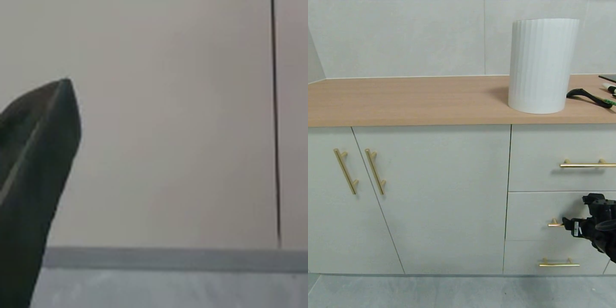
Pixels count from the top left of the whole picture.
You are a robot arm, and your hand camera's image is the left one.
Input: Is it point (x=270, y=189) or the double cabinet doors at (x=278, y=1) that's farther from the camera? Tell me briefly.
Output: I'd go with point (x=270, y=189).
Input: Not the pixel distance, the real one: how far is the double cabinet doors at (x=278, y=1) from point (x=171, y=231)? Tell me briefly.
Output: Estimated: 13.3 inches.
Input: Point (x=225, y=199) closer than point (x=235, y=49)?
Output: no
